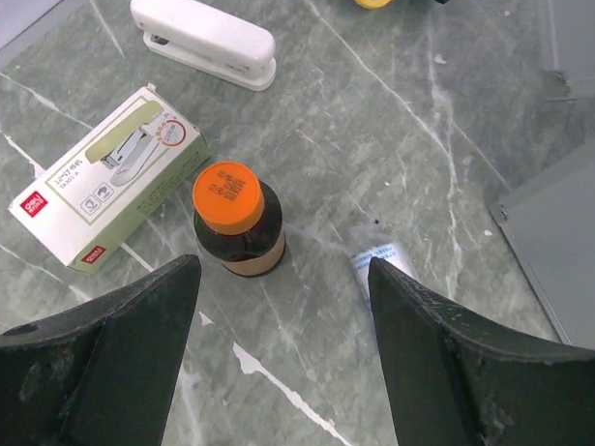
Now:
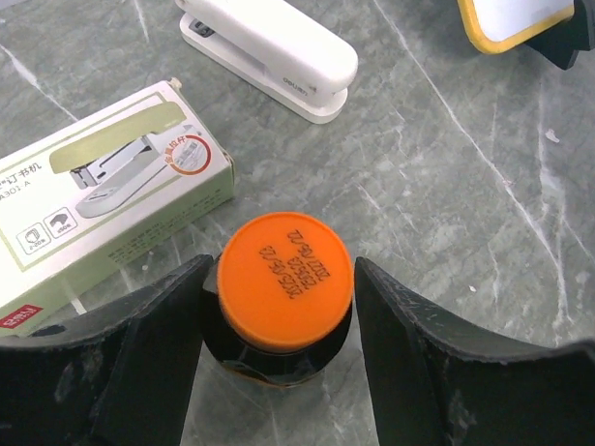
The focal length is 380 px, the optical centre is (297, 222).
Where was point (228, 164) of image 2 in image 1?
[198, 134]
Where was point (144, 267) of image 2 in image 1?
[161, 215]
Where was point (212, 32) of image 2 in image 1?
[167, 41]
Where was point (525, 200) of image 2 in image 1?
[422, 113]
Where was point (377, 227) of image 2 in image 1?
[314, 156]
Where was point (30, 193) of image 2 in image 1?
[80, 179]
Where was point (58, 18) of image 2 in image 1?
[55, 55]
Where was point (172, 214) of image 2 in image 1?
[170, 174]
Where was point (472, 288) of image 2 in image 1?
[387, 183]
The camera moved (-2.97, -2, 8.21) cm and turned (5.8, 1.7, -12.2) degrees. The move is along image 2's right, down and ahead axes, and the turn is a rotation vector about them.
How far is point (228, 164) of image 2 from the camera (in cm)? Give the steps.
Match in image 1: (198, 134)
Lens distortion: small
Without the rotation = (198, 134) rotated by (-5.8, -1.7, 12.2) degrees = (205, 153)
Shift in x = 205 - 228 = -23 px
Pixels from centre = 205 - 297 = -92 px
Depth = (focal length * move right - pixels from centre * move ahead) / shift = (380 * (-2.97) - (-92) * 8.21) / (-23) = (-1128.6 - (-755.32)) / (-23) = -373.28 / (-23) = 16.2 cm
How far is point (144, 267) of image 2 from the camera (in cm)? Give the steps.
Match in image 1: (161, 215)
Lens distortion: small
Without the rotation = (161, 215) rotated by (-5.8, -1.7, 12.2) degrees = (149, 223)
Shift in y = 223 - 267 = -44 px
Pixels from centre = 223 - 222 = 1 px
Depth = (focal length * move down - pixels from centre * move ahead) / shift = (380 * (-2) - 1 * 8.21) / (-44) = (-760 - 8.21) / (-44) = -768.21 / (-44) = 17.5 cm
